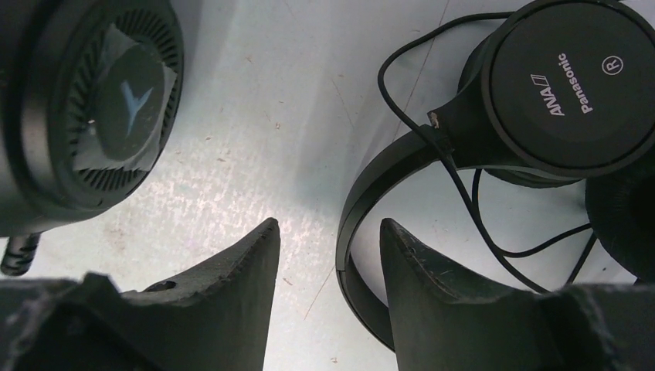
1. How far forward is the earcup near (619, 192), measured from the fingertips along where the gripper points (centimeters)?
0.9cm.
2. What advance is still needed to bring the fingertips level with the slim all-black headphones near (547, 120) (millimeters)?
10mm.
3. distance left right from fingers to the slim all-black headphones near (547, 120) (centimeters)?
Right 7.7cm.
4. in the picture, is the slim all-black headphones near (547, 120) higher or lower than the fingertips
Higher.
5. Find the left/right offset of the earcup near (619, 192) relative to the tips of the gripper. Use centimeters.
Right 12.9cm.
